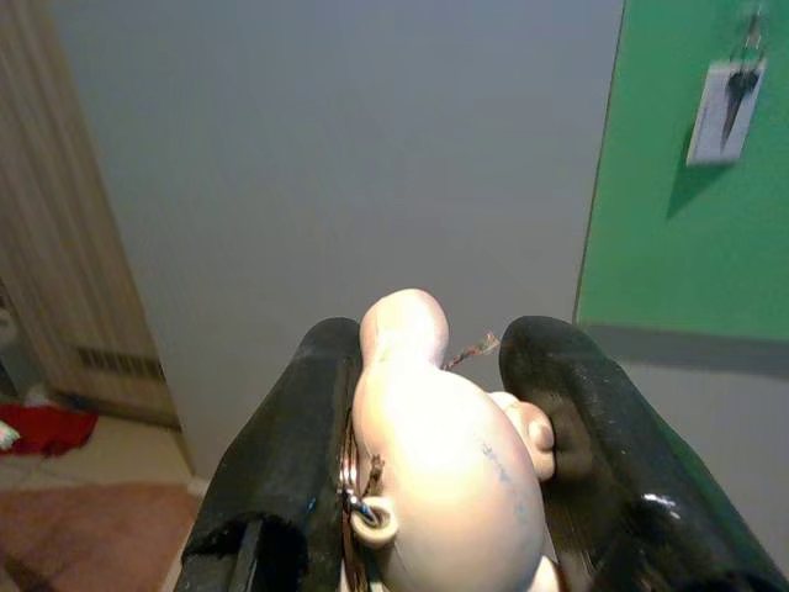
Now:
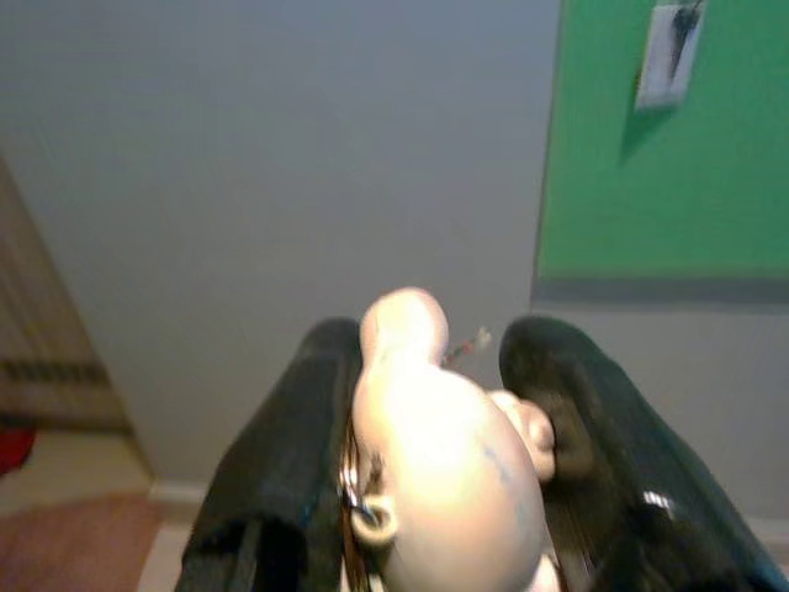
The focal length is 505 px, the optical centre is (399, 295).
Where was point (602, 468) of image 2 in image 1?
on the gripper
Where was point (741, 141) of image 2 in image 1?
out of view
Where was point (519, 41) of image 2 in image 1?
[571, 93]
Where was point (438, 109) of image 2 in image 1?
[488, 151]
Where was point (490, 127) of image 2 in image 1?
[537, 172]
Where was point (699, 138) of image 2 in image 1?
[753, 198]
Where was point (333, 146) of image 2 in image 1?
[386, 179]
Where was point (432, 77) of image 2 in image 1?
[484, 121]
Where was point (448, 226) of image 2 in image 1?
[490, 263]
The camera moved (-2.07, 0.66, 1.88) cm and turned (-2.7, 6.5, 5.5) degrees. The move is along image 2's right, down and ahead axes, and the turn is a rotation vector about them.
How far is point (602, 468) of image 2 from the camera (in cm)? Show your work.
Same point in image 1: it moves with the camera, so can't triangulate
Estimated depth ≈ 6.2 cm
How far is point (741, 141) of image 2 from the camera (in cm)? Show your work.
Same point in image 1: out of view, so can't triangulate
Estimated depth ≈ 47.2 cm
